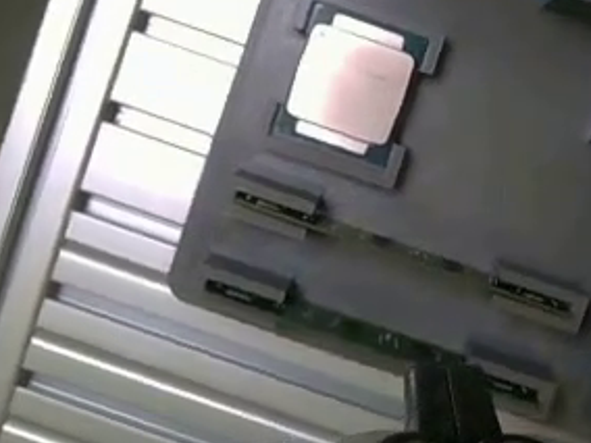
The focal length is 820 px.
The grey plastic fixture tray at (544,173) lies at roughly 0.323 meters from the camera.
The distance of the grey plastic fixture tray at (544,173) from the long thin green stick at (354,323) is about 0.098 meters.
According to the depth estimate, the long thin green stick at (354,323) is 0.339 meters from the camera.
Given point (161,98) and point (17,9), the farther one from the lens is point (17,9).
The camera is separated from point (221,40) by 0.342 meters.
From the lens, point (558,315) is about 0.308 meters away.
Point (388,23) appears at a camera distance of 0.312 meters.
